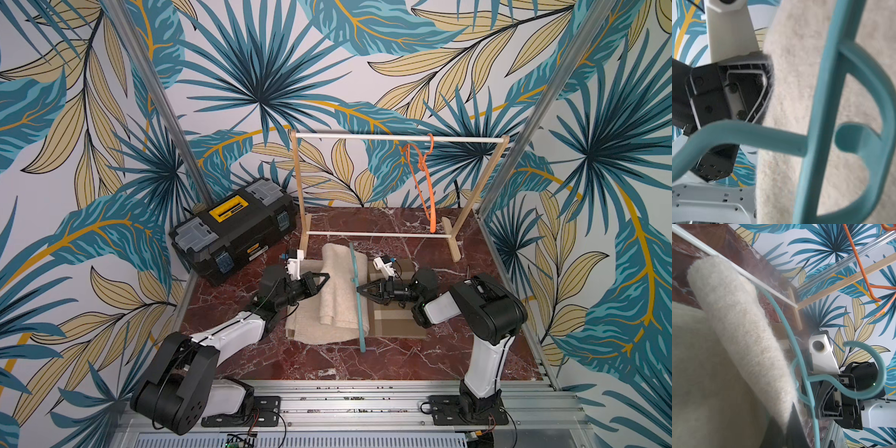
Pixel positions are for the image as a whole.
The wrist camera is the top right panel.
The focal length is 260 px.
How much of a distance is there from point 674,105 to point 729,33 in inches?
3.99

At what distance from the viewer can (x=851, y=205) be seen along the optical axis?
0.275 ft

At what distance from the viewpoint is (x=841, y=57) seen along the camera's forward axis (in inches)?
2.63

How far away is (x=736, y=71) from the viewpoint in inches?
8.48

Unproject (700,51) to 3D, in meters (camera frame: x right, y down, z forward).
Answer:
(-0.225, -0.156, 0.712)

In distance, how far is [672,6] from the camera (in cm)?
66.9

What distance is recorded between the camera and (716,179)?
0.36m

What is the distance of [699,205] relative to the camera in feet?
1.57

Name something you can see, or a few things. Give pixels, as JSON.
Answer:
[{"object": "teal hanger", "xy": [755, 137]}]

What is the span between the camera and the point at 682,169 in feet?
0.30

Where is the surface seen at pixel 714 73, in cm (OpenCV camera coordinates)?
(-5.7, -3.0, 21.7)

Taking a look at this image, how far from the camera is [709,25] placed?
0.23 m
